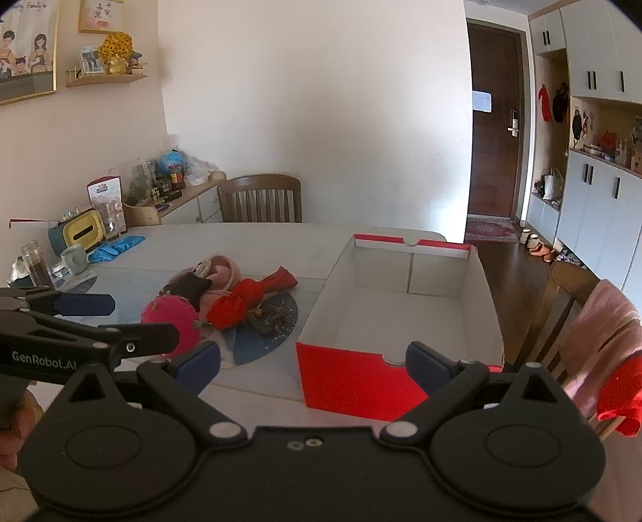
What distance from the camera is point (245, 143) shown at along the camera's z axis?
143.4cm

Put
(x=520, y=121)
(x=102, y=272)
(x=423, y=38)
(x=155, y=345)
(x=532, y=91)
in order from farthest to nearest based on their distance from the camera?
(x=520, y=121)
(x=532, y=91)
(x=423, y=38)
(x=102, y=272)
(x=155, y=345)

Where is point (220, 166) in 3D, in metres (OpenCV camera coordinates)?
(-0.510, -0.610, 1.522)

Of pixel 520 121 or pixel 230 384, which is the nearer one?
pixel 230 384

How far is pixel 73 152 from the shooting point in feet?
2.82

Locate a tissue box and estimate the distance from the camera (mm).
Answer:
(82, 231), 824 mm

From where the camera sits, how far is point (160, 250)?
2.616 ft

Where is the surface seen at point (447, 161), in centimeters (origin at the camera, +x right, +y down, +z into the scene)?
(64.5, -56.0, 127.7)

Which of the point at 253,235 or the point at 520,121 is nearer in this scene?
the point at 253,235

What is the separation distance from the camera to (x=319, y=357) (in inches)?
11.47

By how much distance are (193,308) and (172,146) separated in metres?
1.48

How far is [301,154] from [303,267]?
96.6 centimetres

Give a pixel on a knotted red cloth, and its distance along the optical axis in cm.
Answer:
(248,299), 49.6 cm

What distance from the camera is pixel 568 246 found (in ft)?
5.92

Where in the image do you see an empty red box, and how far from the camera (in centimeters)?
(353, 381), 29.6 centimeters

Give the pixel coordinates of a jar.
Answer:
[35, 266]

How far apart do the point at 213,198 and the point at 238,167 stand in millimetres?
233

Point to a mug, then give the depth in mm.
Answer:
(75, 257), 708 mm

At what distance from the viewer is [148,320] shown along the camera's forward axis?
15.63 inches

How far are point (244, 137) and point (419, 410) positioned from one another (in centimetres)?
159.8

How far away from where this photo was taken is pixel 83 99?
83.3cm

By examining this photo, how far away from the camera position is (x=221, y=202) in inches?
59.04

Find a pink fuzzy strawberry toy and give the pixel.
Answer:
[173, 321]
